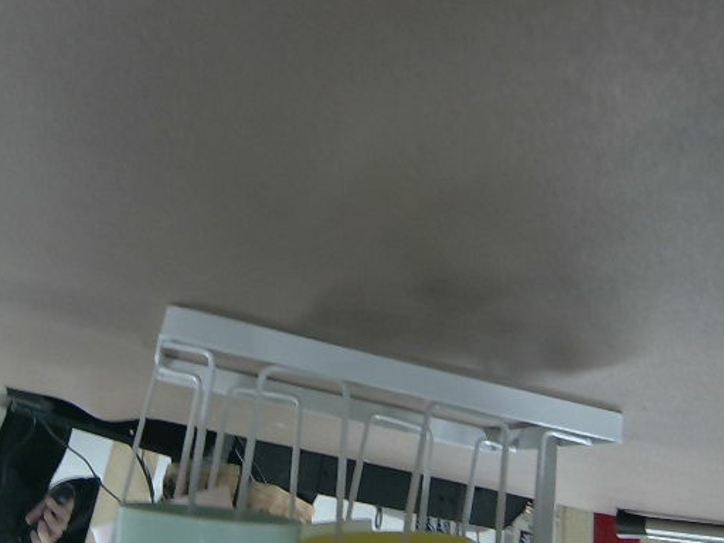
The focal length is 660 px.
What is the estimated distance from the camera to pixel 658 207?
145 millimetres

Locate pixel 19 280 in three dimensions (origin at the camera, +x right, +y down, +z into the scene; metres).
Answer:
(-0.152, 0.004, 0.286)

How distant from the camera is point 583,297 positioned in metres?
0.199

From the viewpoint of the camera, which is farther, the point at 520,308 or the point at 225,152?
the point at 520,308

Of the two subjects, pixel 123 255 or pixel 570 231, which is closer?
pixel 570 231

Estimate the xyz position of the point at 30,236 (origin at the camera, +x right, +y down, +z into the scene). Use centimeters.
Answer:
(-11.7, -1.3, 22.9)

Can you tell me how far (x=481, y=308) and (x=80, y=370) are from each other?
1.261ft

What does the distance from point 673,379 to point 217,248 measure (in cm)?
18.3

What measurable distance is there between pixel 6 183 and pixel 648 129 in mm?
170

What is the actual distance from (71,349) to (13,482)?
123.1cm

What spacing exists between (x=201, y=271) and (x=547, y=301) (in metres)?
0.119

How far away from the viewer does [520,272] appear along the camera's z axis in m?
0.191

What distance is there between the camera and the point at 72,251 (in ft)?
0.780

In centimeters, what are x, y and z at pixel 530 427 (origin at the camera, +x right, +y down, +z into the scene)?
(10.2, 9.4, 40.5)

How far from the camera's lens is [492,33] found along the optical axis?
104 millimetres

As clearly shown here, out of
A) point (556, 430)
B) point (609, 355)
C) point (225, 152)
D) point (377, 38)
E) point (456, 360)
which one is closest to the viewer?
point (377, 38)

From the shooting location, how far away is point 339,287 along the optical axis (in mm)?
225

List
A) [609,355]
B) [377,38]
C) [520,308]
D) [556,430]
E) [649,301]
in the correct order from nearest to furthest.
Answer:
[377,38]
[649,301]
[520,308]
[609,355]
[556,430]

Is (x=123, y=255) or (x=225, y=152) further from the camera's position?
(x=123, y=255)

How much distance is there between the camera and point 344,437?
313mm

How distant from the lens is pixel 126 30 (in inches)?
4.58

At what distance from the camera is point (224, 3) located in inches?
4.20

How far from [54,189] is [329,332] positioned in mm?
130
